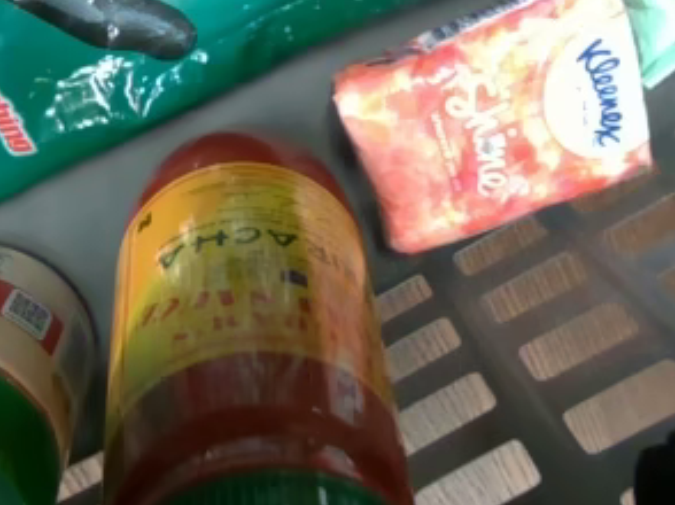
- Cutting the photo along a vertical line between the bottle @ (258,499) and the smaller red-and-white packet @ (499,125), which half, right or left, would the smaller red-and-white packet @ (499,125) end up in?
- Right
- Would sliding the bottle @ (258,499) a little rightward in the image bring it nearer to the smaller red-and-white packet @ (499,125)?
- Yes
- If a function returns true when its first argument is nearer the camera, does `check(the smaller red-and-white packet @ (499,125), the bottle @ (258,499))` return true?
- No
